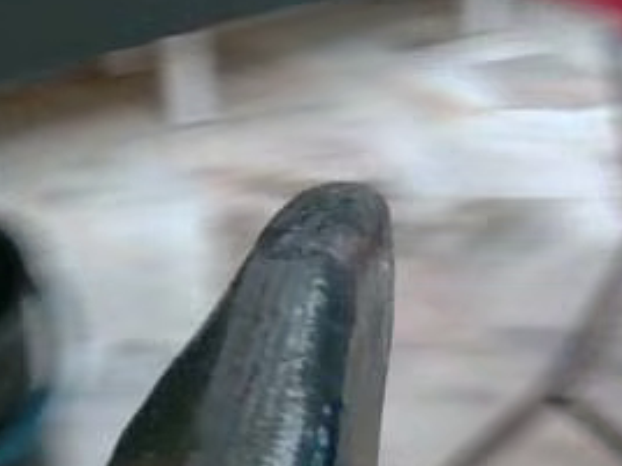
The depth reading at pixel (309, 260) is 7.2 cm.
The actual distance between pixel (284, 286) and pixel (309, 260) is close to 0.4 cm.
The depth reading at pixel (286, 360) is 6.3 cm.
